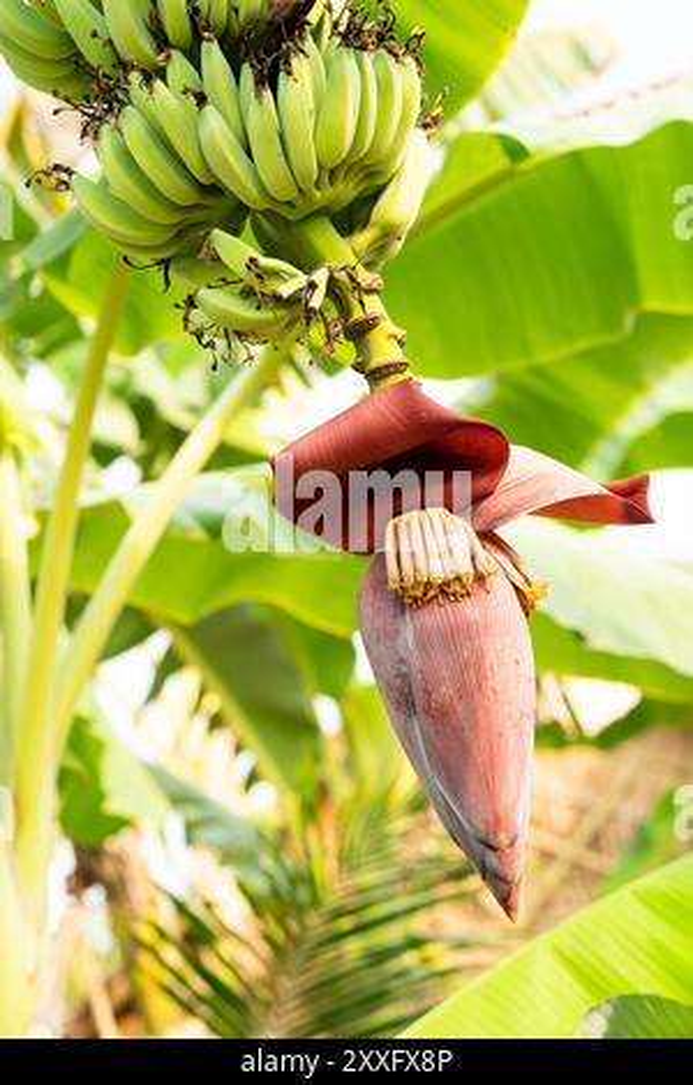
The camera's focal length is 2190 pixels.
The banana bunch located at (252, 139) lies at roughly 1.44 m from the camera.
